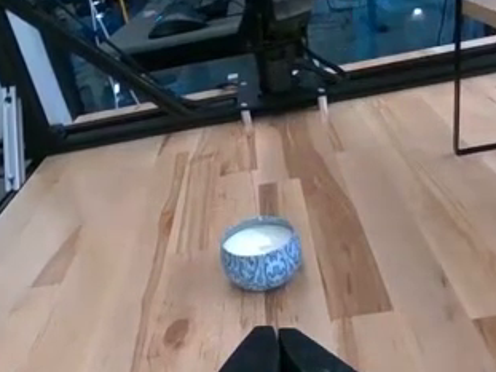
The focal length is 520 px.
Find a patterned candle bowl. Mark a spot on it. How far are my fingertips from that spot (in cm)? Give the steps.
Where the fingertips would meet: pixel (285, 346), depth ~ 10.9 cm
Patterned candle bowl: pixel (262, 249), depth ~ 40.0 cm
Ahead = object depth - fingertip depth = 40.0 - 10.9 = 29.1 cm
Right of the fingertips ~ 1.1 cm
Down from the fingertips ~ -2.5 cm
Total distance = sqrt(ahead**2 + right**2 + down**2) = sqrt(29.1**2 + 1.1**2 + (-2.5)**2) = 29.2 cm
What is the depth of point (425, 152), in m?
0.542
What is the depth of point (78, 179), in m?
0.670
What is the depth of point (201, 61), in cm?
106.9
